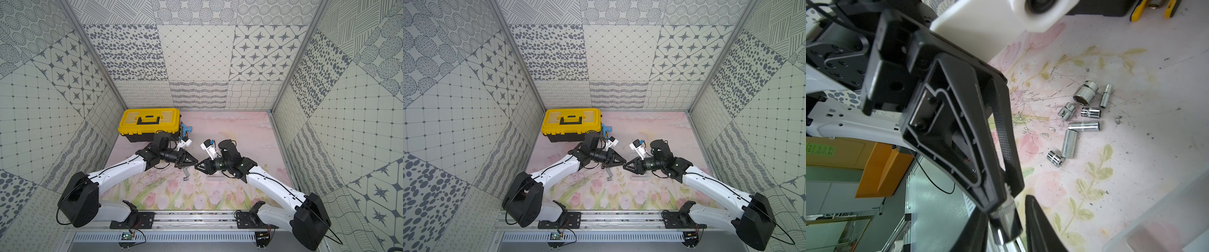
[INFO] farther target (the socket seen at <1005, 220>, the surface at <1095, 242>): The surface at <1095, 242>
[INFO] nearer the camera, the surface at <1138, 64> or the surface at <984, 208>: The surface at <984, 208>
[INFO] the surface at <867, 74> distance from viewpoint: 0.09 m
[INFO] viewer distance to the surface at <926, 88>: 0.08 m
